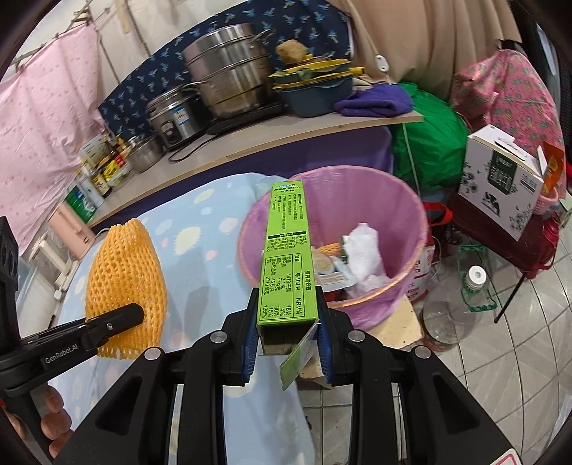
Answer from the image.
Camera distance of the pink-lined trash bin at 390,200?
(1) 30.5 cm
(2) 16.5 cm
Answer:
1
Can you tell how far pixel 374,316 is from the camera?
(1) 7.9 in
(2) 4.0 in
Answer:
1
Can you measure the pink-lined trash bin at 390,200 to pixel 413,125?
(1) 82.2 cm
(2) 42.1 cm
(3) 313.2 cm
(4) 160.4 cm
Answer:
2
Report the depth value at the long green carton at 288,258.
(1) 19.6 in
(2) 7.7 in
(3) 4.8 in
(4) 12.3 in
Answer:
3
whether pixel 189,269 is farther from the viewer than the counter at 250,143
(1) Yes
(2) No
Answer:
2
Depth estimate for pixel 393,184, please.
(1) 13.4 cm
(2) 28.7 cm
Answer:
2
